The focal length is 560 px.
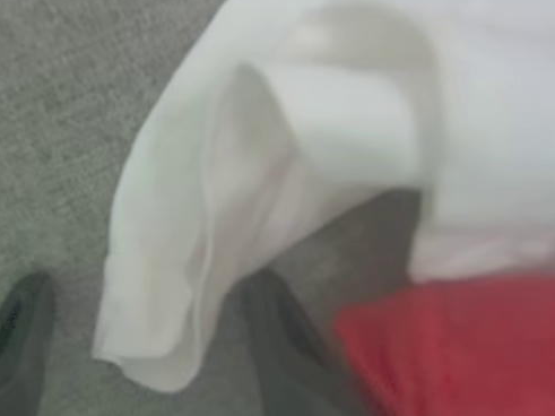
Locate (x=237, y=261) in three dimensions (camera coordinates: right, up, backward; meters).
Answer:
(-0.007, -0.009, -0.094)

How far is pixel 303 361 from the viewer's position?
0.080 metres

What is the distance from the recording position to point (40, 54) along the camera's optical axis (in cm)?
8.6

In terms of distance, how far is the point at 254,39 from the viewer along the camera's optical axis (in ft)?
0.314

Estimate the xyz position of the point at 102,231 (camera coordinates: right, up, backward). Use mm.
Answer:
(-29, -4, -88)

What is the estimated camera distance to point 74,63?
8.8cm

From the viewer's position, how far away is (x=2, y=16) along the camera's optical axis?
84 mm

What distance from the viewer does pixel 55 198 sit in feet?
0.282

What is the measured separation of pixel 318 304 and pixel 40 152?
0.054 meters

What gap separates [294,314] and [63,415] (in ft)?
0.137

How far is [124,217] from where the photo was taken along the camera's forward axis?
0.089 meters

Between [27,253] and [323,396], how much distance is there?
0.051 metres

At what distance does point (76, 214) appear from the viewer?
0.285ft

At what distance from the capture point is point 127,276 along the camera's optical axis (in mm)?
88

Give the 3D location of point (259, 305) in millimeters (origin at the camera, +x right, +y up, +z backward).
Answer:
(-3, -16, -90)

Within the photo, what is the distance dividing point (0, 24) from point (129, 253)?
4.2 centimetres
